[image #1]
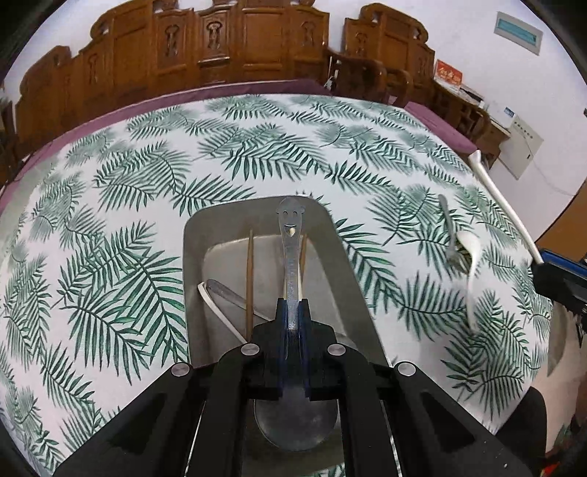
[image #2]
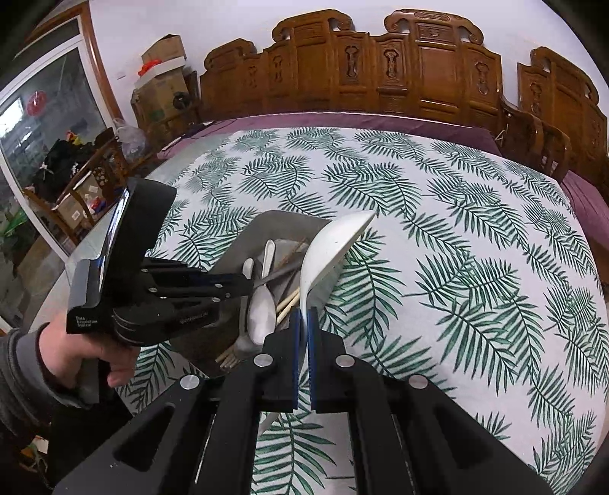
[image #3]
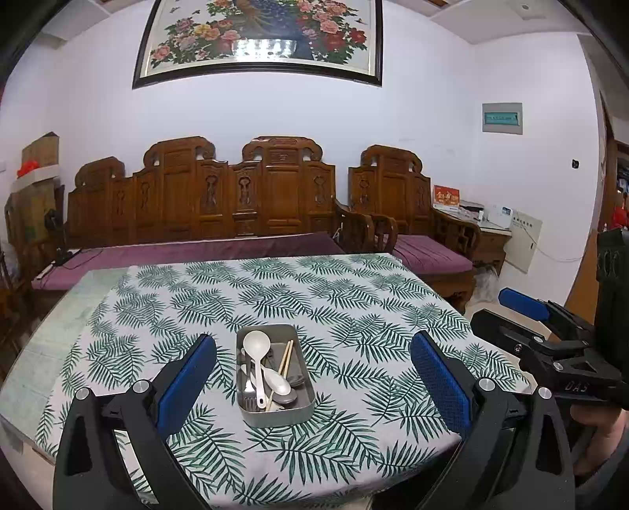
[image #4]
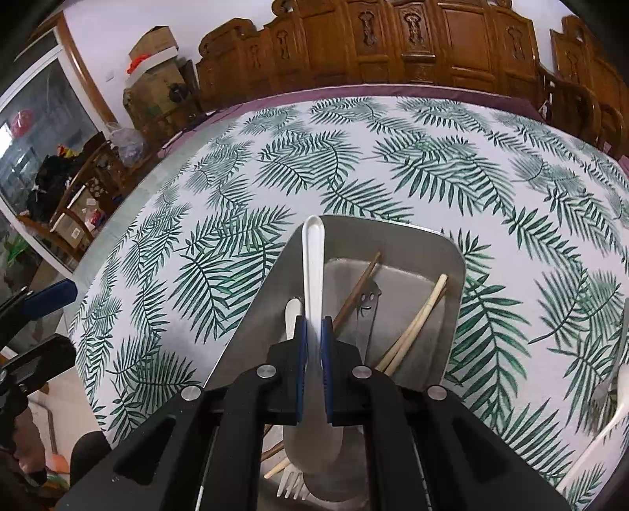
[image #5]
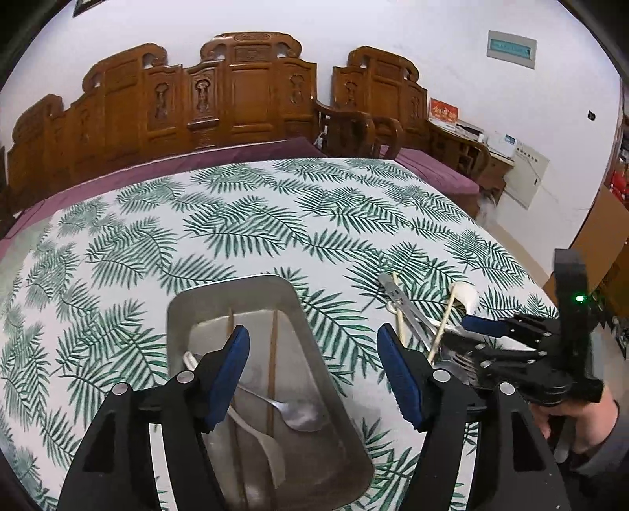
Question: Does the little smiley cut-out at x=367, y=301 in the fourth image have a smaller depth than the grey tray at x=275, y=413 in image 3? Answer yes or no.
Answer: yes

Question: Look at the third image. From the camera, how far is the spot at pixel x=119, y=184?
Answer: 1.199 m

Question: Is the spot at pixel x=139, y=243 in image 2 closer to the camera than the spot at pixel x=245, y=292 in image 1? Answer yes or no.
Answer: yes

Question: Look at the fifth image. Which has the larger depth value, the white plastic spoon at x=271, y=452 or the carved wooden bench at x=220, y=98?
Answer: the carved wooden bench

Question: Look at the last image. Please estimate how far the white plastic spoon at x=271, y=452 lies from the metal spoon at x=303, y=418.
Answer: 0.042 m

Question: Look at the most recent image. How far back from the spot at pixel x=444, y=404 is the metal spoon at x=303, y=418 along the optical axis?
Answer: 0.119 m

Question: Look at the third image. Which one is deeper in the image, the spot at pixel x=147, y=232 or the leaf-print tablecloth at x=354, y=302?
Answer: the spot at pixel x=147, y=232

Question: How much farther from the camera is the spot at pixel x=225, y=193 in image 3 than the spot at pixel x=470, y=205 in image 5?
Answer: 0.350 m

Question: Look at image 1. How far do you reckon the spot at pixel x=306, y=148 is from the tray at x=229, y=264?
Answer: 0.238 m

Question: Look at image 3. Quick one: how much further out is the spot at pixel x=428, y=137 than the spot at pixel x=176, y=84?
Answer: 0.515 m

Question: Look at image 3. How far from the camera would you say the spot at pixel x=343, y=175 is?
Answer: 1.603 m

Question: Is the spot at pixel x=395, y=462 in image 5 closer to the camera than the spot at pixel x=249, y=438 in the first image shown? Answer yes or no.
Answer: no

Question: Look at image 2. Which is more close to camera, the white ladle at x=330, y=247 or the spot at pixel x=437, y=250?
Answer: the white ladle at x=330, y=247

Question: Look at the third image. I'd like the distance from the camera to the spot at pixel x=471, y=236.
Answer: 1.332 m

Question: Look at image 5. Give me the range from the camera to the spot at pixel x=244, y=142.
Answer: 1.065 m

